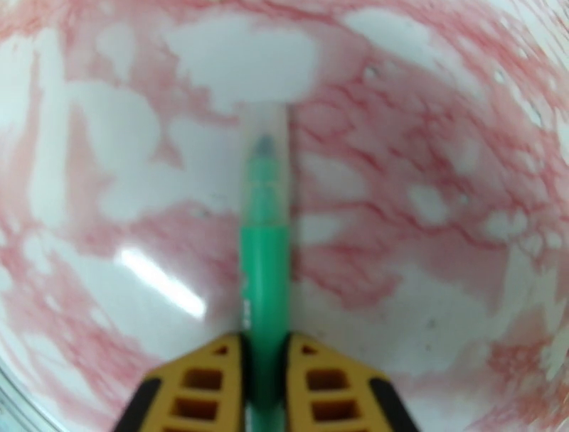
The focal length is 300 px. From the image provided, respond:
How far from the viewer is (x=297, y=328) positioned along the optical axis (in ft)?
0.312

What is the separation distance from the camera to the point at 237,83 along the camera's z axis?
0.096 m

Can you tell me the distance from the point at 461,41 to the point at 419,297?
110mm

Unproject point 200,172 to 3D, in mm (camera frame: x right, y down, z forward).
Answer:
(-23, -11, 96)

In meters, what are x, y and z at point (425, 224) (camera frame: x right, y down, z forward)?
(0.055, 0.007, 0.094)

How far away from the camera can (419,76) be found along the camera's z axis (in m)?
0.094

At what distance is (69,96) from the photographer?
99 millimetres

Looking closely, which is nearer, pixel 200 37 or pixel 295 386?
pixel 295 386

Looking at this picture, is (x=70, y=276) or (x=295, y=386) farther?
(x=70, y=276)

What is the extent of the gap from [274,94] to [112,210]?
7.1cm

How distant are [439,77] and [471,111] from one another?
0.063ft

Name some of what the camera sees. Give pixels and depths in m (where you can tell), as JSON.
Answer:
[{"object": "thin green marker pen", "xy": [265, 263], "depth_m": 0.083}, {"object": "clear cap", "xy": [265, 136]}]

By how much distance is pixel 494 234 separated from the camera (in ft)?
0.303

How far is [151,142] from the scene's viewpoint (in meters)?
0.097

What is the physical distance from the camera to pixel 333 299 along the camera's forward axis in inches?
3.73

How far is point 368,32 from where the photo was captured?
95 millimetres

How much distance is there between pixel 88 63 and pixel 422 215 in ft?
0.482
